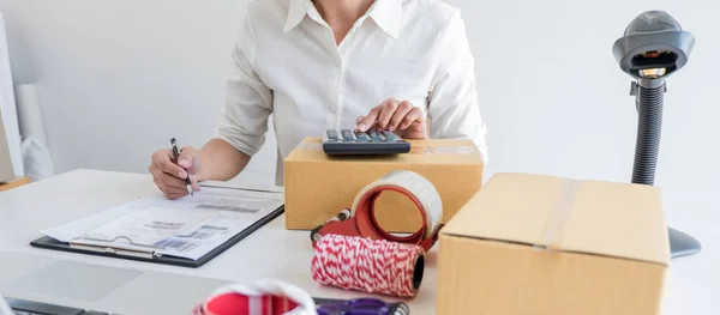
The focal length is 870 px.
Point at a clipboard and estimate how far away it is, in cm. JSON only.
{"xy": [150, 250], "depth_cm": 105.3}
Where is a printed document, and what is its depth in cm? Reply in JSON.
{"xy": [174, 223], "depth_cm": 115.6}
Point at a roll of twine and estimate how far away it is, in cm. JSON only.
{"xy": [369, 265], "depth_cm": 92.7}
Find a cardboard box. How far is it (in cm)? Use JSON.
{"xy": [353, 174], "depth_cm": 111.8}
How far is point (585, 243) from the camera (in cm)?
78.5
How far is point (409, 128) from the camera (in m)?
1.308
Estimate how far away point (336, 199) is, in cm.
113.2
